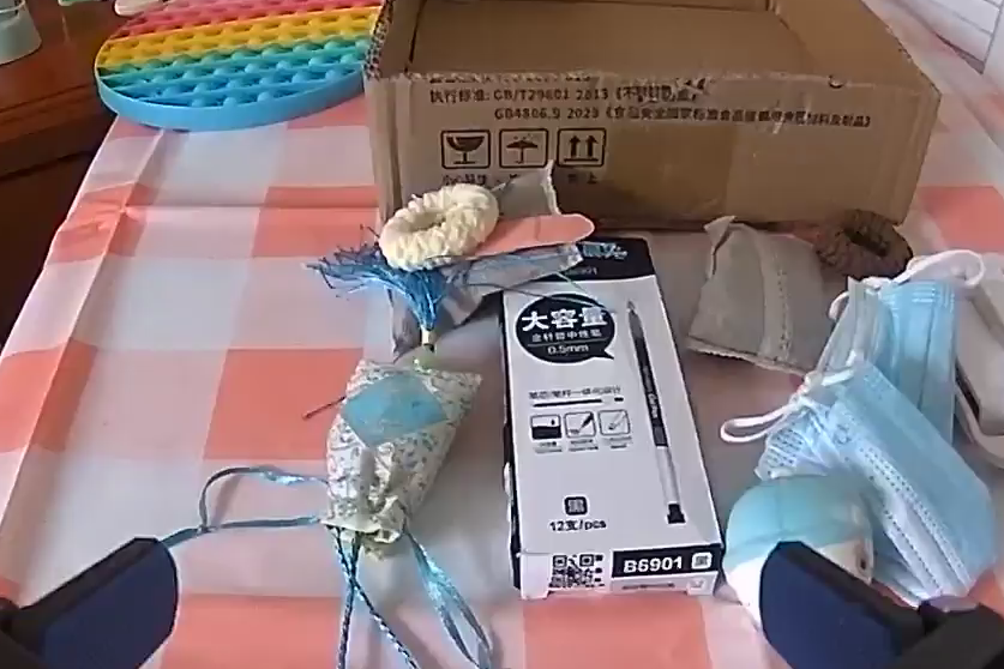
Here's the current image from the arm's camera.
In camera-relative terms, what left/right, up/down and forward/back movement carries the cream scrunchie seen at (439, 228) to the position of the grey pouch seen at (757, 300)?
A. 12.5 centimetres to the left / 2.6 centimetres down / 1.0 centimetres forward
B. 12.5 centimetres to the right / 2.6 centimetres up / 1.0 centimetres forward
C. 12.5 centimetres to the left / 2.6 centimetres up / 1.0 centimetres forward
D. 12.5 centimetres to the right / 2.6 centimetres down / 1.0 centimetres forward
D

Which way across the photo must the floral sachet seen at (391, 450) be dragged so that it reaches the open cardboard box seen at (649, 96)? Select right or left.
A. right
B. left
A

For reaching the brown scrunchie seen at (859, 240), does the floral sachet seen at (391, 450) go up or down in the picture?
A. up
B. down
A

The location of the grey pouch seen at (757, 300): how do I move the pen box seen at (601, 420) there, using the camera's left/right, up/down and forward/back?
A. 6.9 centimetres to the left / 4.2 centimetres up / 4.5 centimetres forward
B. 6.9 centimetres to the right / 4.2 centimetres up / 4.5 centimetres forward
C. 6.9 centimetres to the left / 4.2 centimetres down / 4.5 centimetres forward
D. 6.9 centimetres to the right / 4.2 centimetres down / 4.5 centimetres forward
B

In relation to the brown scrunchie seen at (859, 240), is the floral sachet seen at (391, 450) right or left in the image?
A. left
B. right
A

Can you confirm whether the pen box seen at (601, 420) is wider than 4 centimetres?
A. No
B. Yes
B

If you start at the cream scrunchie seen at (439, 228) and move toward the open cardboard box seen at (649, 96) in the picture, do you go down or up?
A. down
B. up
B

